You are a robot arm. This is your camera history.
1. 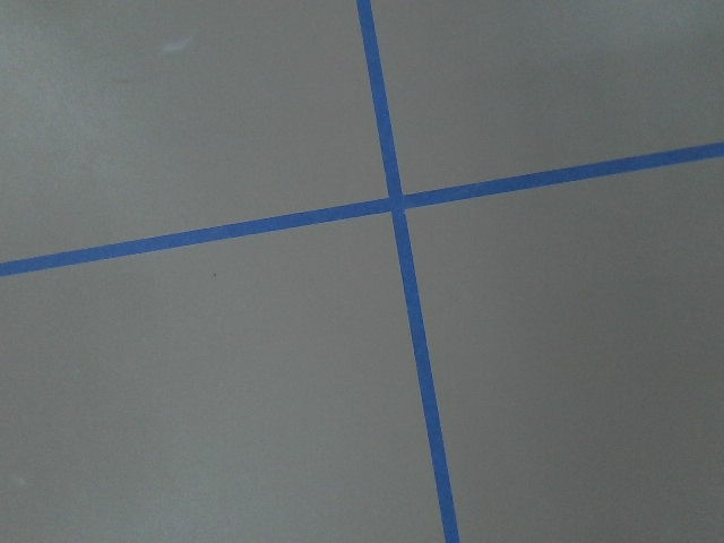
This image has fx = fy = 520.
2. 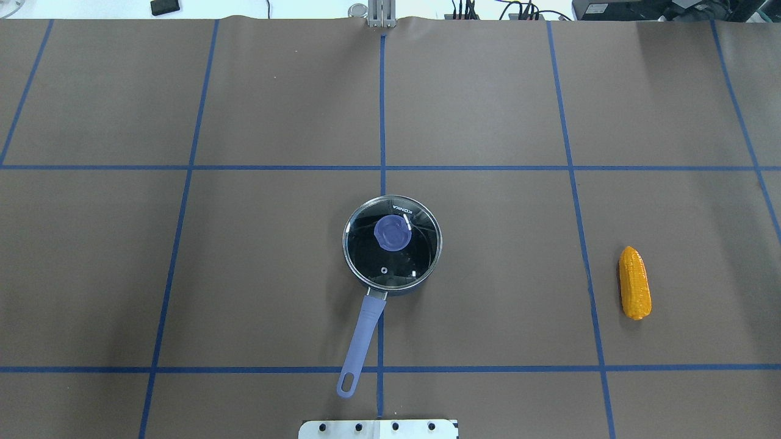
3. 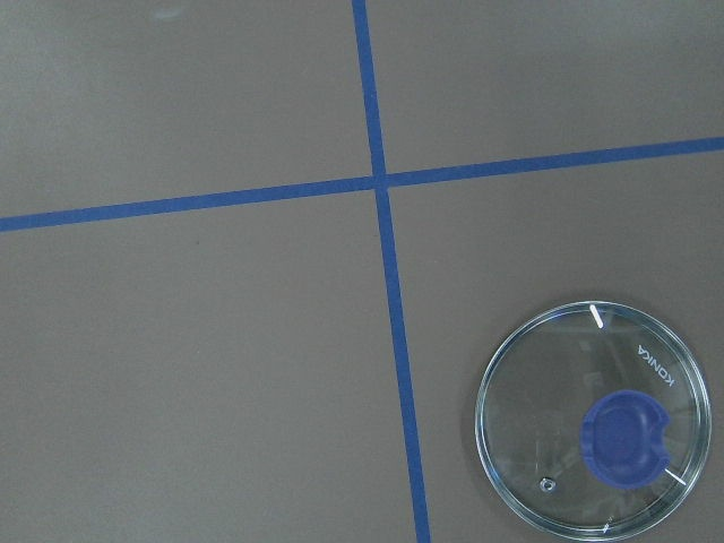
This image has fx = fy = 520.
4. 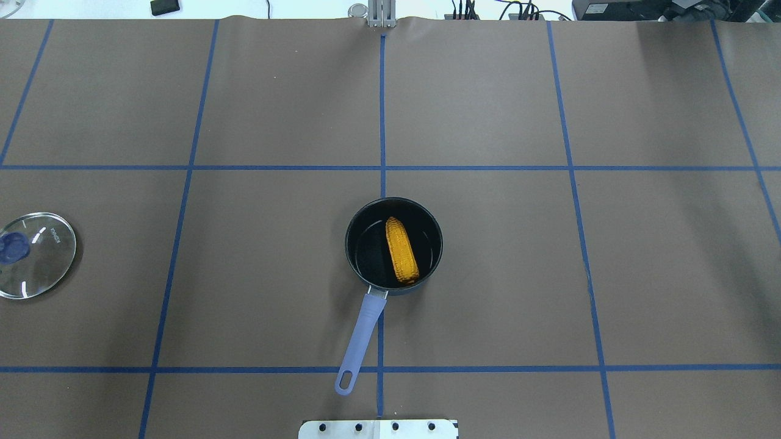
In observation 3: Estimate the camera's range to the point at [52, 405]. about 387 mm
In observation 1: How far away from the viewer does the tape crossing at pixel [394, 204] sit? about 382 mm
